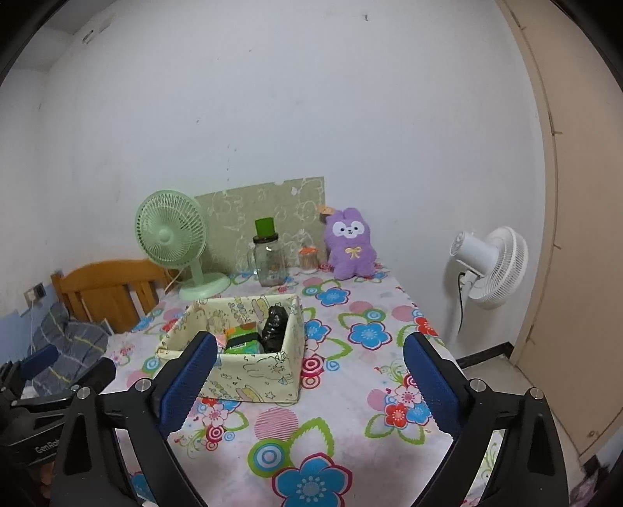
> If the robot shifts sideways to the camera's left, does it go toward or away from the white floor fan?
away from
> If an object at the centre and the white floor fan were listed from left to right, would the white floor fan be listed before or after the centre object?
after
